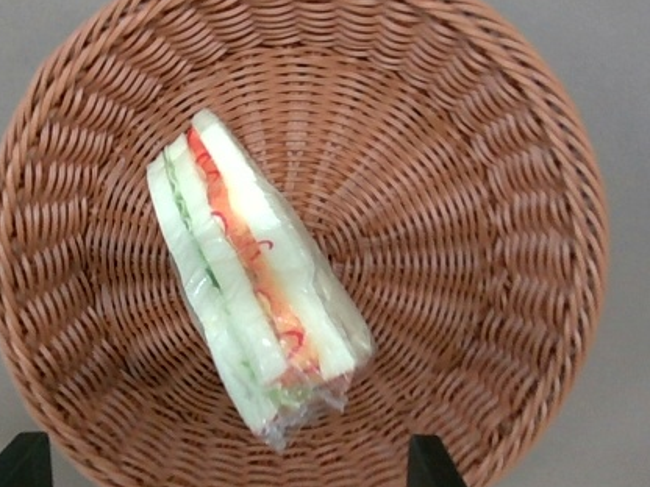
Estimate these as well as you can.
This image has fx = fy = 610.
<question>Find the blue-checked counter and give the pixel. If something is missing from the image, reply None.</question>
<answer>None</answer>
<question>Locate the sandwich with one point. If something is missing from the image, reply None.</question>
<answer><252, 275></answer>
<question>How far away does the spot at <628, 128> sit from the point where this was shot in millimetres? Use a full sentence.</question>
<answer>The image puts the spot at <628, 128> at a depth of 339 millimetres.</answer>
